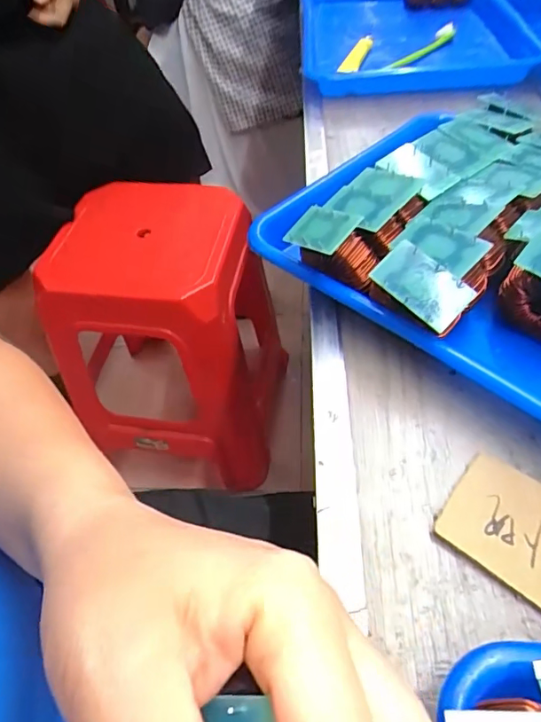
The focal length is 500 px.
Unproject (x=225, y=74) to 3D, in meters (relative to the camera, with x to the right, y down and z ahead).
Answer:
(-0.100, -0.641, 1.131)

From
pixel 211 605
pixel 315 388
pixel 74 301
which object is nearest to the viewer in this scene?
pixel 211 605

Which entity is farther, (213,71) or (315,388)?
(213,71)

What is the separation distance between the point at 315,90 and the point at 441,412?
1.203ft

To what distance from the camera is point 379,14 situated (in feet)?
2.293

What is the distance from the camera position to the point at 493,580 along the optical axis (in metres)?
0.224

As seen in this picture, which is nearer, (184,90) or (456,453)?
(456,453)

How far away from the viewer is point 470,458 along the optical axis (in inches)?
10.24

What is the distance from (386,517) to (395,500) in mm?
10

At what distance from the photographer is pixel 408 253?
0.909 feet

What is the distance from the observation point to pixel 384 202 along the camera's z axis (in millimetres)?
308

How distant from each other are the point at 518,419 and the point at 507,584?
0.288ft

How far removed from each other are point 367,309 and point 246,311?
0.870 meters

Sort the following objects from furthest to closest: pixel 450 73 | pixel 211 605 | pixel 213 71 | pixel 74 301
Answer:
1. pixel 213 71
2. pixel 74 301
3. pixel 450 73
4. pixel 211 605

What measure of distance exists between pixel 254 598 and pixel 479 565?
15.1 centimetres

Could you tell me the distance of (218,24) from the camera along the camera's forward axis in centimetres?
106.7

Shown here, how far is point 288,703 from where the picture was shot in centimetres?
10.3

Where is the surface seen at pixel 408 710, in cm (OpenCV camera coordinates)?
(3.2, 8.1, 11.7)

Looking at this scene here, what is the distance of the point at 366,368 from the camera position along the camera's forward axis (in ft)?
1.014

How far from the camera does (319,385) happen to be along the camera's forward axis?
0.294m

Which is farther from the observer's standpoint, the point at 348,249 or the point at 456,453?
the point at 348,249

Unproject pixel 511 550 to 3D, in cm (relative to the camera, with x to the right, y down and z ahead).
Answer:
(10.9, 8.5, 22.8)

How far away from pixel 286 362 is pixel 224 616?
1088 mm
